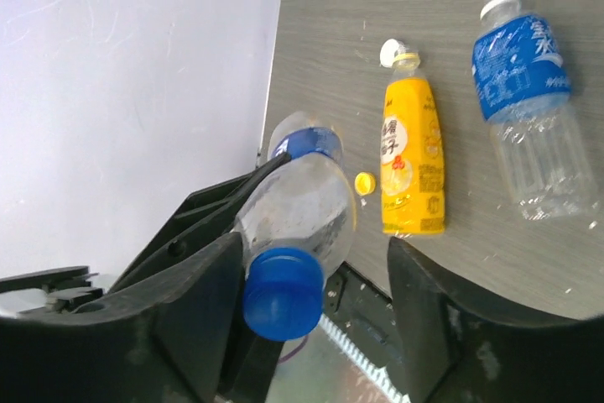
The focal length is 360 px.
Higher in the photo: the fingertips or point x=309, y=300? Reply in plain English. The fingertips are higher in the photo.
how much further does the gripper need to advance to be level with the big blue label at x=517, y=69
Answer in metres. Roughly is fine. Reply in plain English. Projected onto the approach axis, the distance from the fingertips to the big blue label at x=517, y=69 comes to 0.18 m.
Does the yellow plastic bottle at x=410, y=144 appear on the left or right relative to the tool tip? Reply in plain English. To bring the tool in line with the yellow plastic bottle at x=410, y=144, nudge it right.
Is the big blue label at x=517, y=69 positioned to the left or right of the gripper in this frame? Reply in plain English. To grasp the big blue label at x=517, y=69, the jaws have to slide right.
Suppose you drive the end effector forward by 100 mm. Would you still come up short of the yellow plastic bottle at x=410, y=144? Yes
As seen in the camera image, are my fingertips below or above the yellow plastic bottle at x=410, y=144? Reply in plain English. In the camera image, the fingertips are below the yellow plastic bottle at x=410, y=144.
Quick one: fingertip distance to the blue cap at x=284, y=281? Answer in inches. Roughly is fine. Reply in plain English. The gap between the jaw tips and the blue cap at x=284, y=281 is about 1 in.
